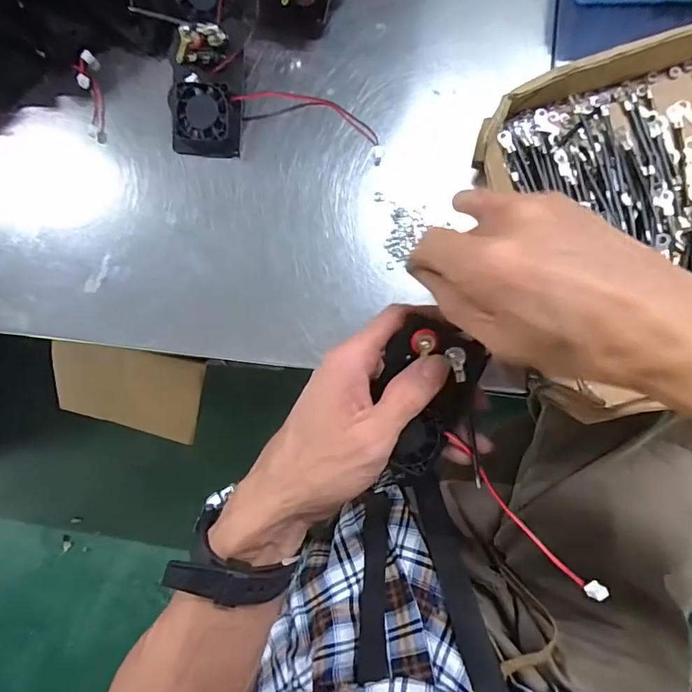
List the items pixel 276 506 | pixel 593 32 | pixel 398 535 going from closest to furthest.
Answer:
pixel 276 506 < pixel 593 32 < pixel 398 535

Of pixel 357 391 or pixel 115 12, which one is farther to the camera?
pixel 115 12

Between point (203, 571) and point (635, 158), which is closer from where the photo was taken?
point (203, 571)

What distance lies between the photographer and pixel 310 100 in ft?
1.072

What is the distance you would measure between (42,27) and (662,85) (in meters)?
0.452

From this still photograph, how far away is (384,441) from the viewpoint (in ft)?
0.718

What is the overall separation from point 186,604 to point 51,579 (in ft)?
3.962

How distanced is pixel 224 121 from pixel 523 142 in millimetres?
212

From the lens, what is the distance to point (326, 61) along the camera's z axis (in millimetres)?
333

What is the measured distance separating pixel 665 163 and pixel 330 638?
448mm

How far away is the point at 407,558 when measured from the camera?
1.313ft

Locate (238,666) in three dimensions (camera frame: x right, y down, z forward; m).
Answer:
(-0.069, 0.205, 0.281)

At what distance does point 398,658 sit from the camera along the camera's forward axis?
0.359m

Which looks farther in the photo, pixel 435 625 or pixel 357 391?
pixel 435 625

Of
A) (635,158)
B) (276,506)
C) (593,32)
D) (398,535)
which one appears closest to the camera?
(276,506)

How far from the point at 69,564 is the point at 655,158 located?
1.412m

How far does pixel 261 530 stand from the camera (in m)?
0.231

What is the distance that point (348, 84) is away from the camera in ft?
1.079

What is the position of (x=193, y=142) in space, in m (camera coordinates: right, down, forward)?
(-0.112, -0.149, 0.322)

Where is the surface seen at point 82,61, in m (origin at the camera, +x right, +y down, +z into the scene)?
(-0.208, -0.225, 0.348)

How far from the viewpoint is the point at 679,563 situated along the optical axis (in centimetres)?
34.3

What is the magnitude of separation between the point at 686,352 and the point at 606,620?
27.9 centimetres

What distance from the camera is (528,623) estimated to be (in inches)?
14.63
